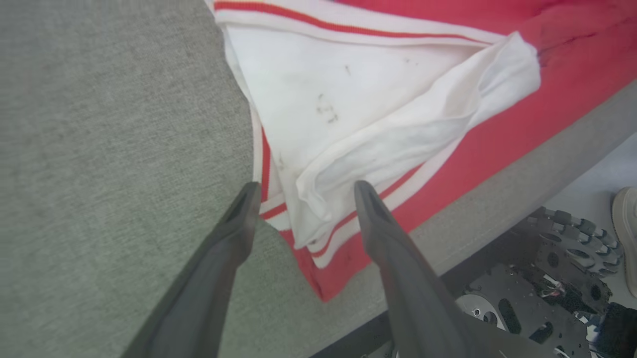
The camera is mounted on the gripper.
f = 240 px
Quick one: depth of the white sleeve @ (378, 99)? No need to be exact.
About 0.12 meters.
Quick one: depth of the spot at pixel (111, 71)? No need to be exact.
About 0.11 meters.
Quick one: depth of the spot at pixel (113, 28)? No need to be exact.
About 0.11 meters.
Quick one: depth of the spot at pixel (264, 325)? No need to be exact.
About 0.12 meters.
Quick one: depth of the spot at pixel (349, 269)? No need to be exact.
About 0.13 meters.
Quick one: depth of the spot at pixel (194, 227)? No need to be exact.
About 0.11 meters.
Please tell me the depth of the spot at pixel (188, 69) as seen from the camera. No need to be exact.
About 0.12 meters.
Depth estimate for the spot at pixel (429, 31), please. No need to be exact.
About 0.13 meters.
